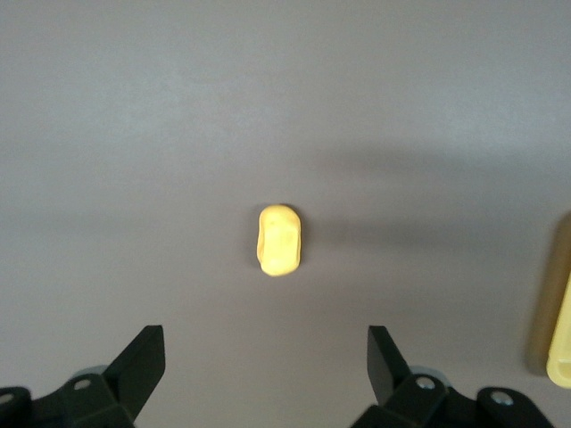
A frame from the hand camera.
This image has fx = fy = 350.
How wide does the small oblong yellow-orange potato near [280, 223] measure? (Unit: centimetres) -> ~5.2 centimetres.
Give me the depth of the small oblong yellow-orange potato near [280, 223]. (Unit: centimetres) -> ~41.8 centimetres.
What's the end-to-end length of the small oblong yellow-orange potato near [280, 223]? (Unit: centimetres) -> ~9.0 centimetres.
